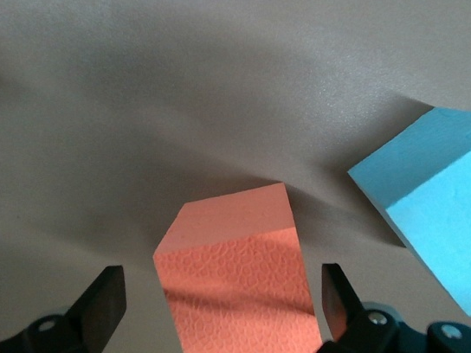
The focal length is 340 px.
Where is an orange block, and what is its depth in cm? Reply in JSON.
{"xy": [235, 272], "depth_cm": 13.4}
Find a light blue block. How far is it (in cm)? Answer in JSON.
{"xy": [452, 205], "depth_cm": 12.9}
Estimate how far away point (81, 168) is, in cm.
19.4
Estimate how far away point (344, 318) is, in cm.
11.5
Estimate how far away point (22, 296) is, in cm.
21.2
